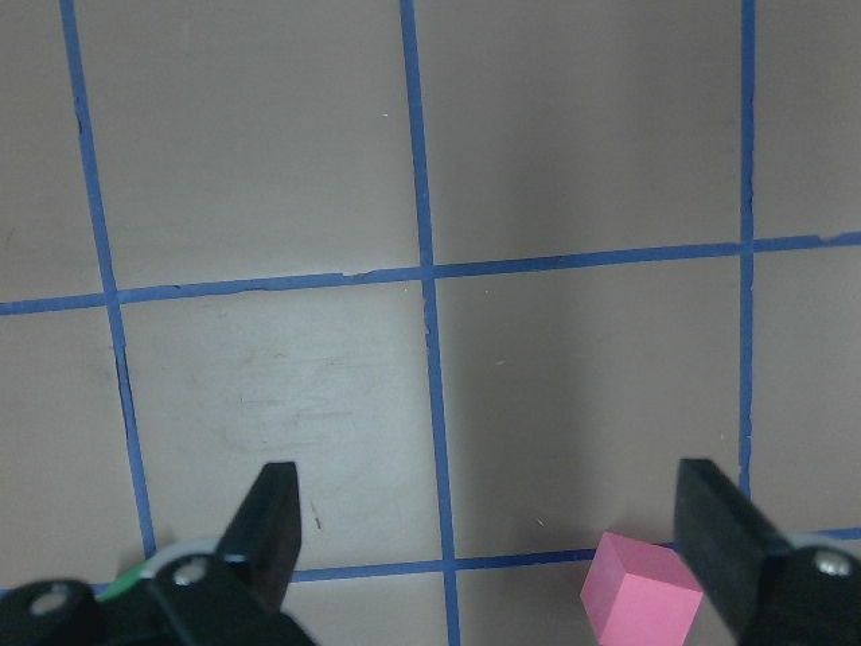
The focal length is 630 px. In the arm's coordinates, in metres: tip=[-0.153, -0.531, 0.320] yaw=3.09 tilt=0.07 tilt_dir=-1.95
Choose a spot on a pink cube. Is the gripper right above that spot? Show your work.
Pink cube: at (641, 595)
Where the gripper would land: (456, 314)
Error right in the picture ≈ 0.128 m
Error up in the picture ≈ -0.197 m
Picture right, in the arm's axes = (cos(yaw), sin(yaw)) = (cos(3.09), sin(3.09)) = (-0.999, 0.052)
Picture up, in the arm's axes = (-sin(yaw), cos(yaw)) = (-0.052, -0.999)
Move = error right * picture right + error up * picture up = 0.128 * (-0.999, 0.052) + (-0.197) * (-0.052, -0.999) = (-0.118, 0.203) m
New position = tip + move = (-0.153, -0.531) + (-0.118, 0.203) = (-0.271, -0.328) m
Length of the move = sqrt((-0.118)^2 + 0.203^2) = 0.235 m
Lined up (within 0.02 m)? 0.235 >= 0.02, so no
